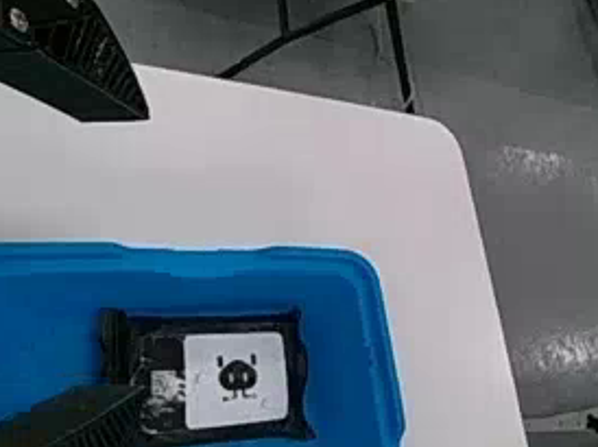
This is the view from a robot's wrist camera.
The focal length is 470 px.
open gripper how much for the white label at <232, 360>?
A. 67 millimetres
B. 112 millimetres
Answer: A
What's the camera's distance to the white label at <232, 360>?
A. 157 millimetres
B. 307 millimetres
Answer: B
